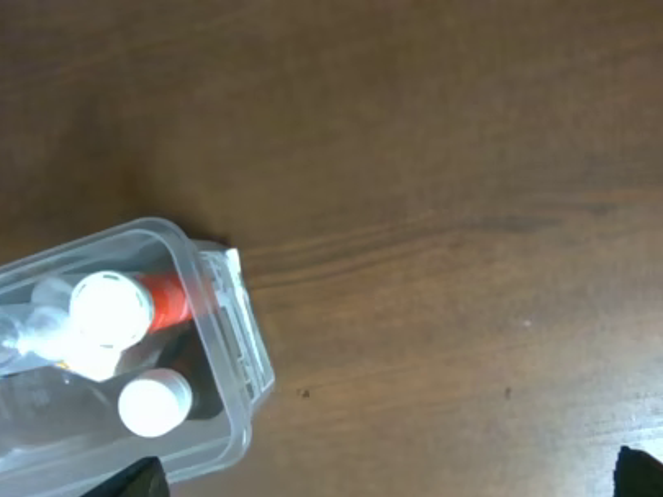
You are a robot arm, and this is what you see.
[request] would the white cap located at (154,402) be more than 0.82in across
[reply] Yes
